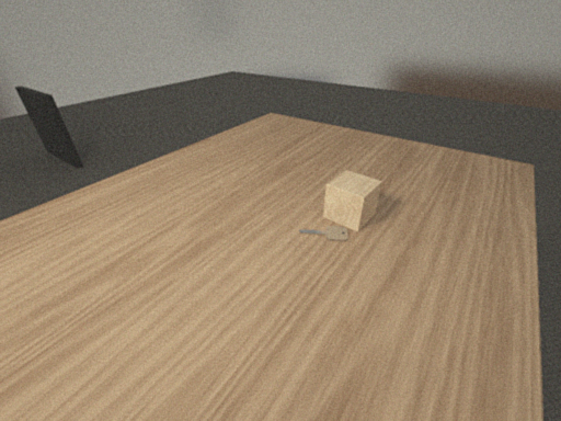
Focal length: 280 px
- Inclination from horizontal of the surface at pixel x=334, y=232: 1 degree
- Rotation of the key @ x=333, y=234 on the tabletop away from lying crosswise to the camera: 7 degrees
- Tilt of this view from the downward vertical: 55 degrees
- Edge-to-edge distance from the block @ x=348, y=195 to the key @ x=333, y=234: 5 millimeters
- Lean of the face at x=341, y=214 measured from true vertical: 0 degrees
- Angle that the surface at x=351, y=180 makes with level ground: 0 degrees
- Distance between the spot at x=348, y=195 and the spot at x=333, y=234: 50 millimeters
